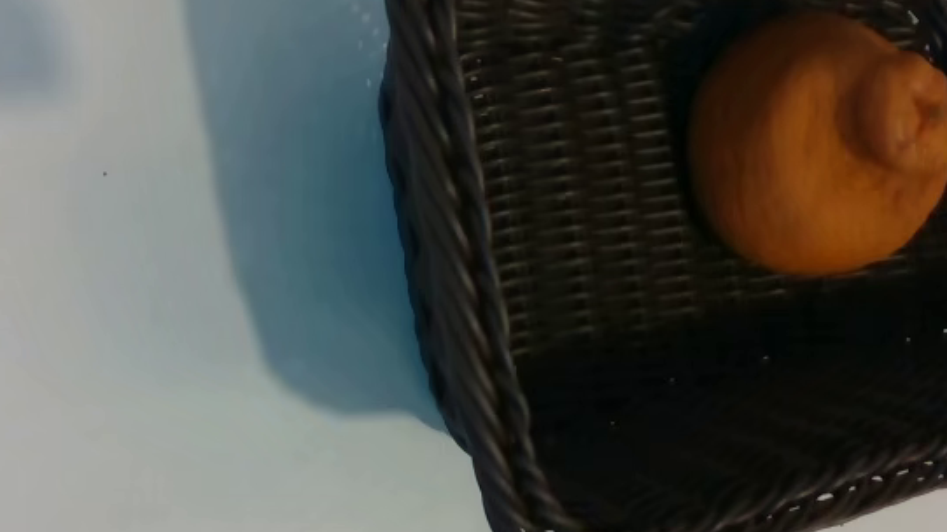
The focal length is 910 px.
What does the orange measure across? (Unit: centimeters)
I'd say 5.7 cm.
